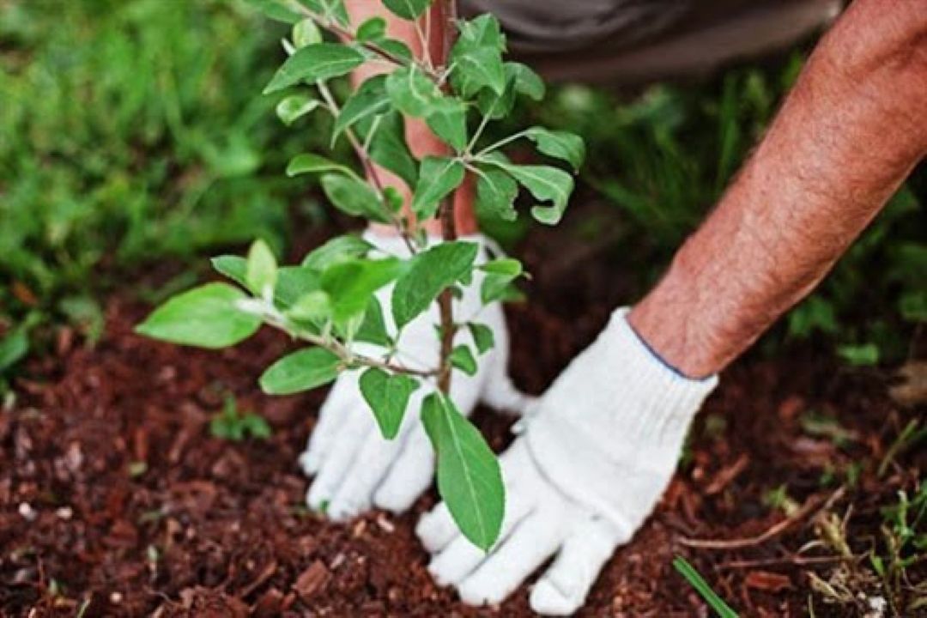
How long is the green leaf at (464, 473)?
0.10 metres
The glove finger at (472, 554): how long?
0.08 metres
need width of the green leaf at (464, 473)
0.04 metres
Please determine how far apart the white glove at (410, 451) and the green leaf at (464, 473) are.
0.22 metres
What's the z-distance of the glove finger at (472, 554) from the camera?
1.37 metres
